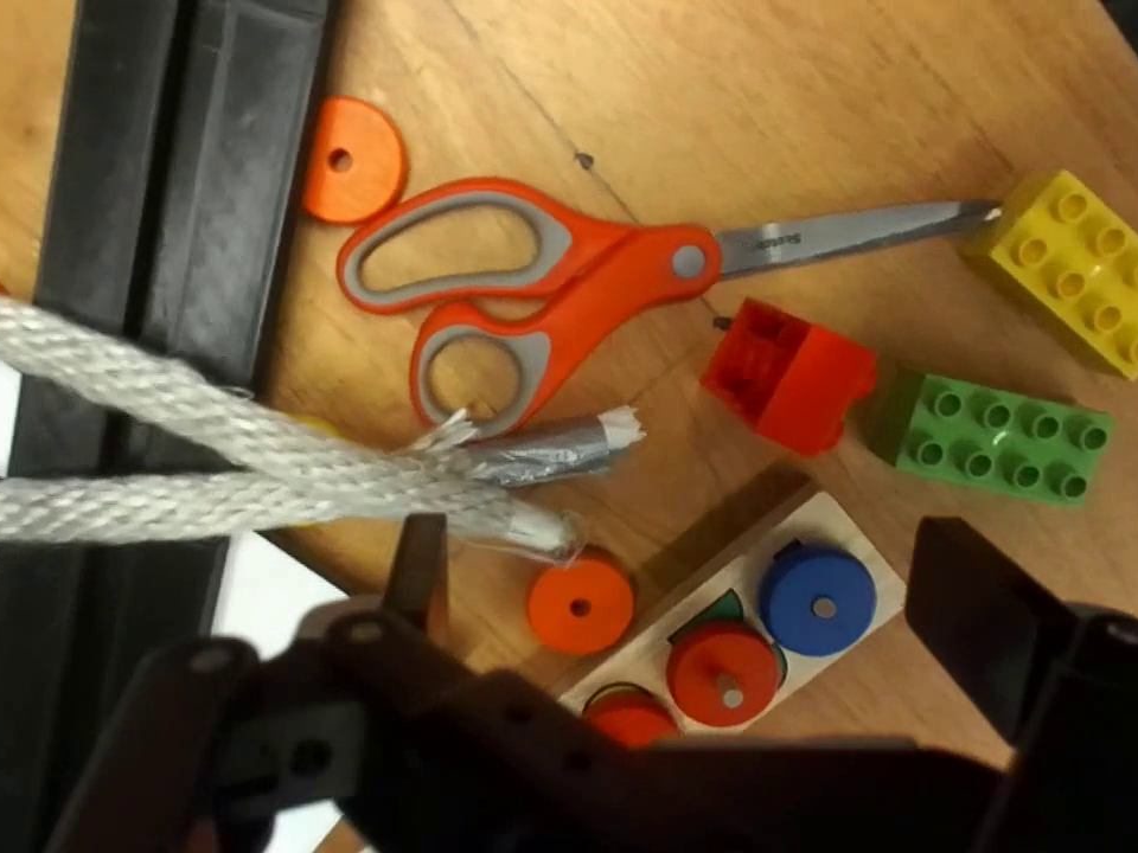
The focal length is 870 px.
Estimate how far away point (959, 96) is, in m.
0.26
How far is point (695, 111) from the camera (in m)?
0.26
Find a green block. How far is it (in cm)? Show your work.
Position in the image: (1002, 436)
Edges: (971, 487), (994, 388)
Size in pixels = sqrt((994 - 971)^2 + (487 - 388)^2) = 102 px
True size ≈ 3.1 cm
Distance = focal length * true size / size in pixels = 870 * 3.1 / 102 = 26.4 cm
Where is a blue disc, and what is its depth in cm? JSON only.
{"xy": [816, 581], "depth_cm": 27.8}
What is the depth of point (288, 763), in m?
0.11
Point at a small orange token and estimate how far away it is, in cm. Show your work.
Position in the image: (581, 630)
Edges: (531, 631), (632, 580)
Size in pixels = sqrt((632 - 531)^2 + (631 - 580)^2) = 113 px
True size ≈ 3.8 cm
Distance = focal length * true size / size in pixels = 870 * 3.8 / 113 = 29.3 cm
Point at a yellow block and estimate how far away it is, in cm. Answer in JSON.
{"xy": [1091, 273], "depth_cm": 25.7}
